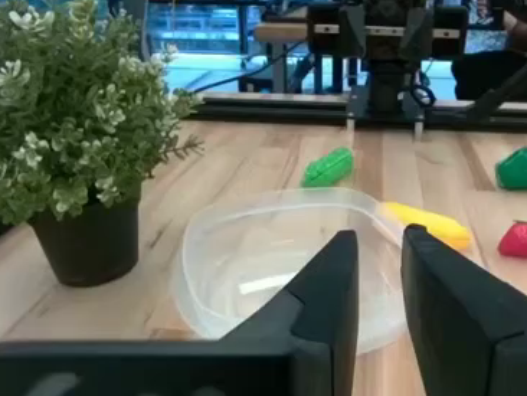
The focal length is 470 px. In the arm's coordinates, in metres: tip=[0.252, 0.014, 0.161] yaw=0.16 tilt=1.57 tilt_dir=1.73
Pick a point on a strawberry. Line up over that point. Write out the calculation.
Strawberry: pixel (524, 242)
Where the gripper would land: below the picture
Gap right in the picture ≈ 0.166 m
Gap up in the picture ≈ 0.272 m
Picture right, in the arm's axes = (cos(yaw), sin(yaw)) = (cos(0.16), sin(0.16)) = (0.987, 0.159)
Picture up, in the arm's axes = (-sin(yaw), cos(yaw)) = (-0.159, 0.987)
Move = gap right · picture right + gap up · picture up = 0.166 · (0.987, 0.159) + 0.272 · (-0.159, 0.987) = (0.121, 0.295) m
Goal = tip + move = (0.252, 0.014) + (0.121, 0.295) = (0.373, 0.309) m
Length of the move = √(0.121² + 0.295²) = 0.319 m
Lined up to begin with (within 0.02 m)? 0.319 ≥ 0.02, so no
